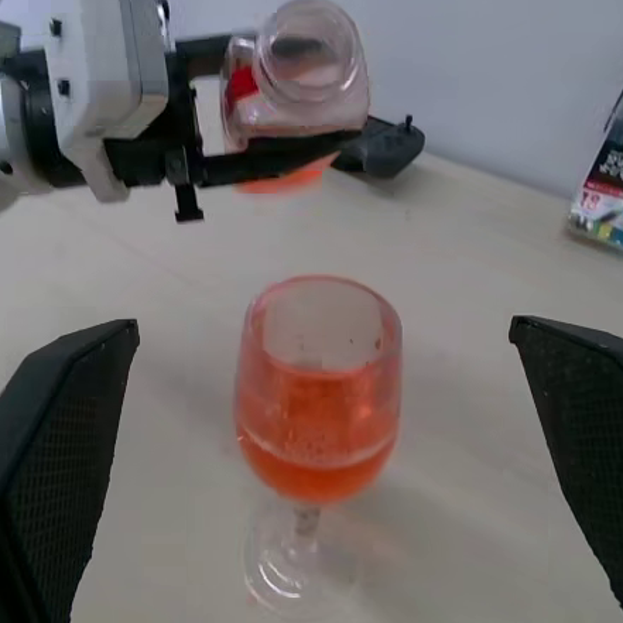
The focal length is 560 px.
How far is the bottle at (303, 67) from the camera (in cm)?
22.2
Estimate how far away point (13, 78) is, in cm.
22.9
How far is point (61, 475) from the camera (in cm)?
6.9
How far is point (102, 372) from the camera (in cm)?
8.4
